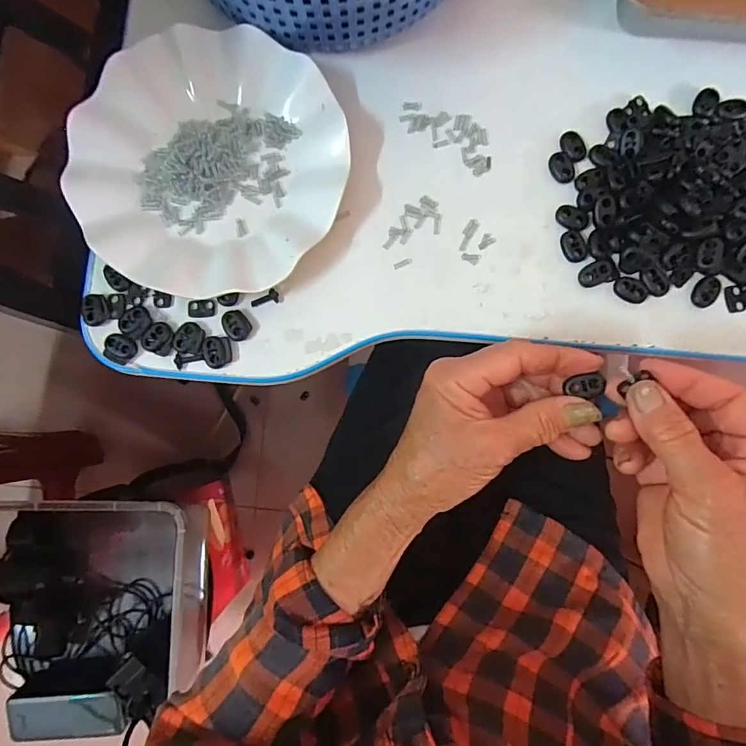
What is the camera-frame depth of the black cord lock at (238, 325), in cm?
32.0
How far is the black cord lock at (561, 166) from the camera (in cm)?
32.7
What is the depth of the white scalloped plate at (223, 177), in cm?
32.4
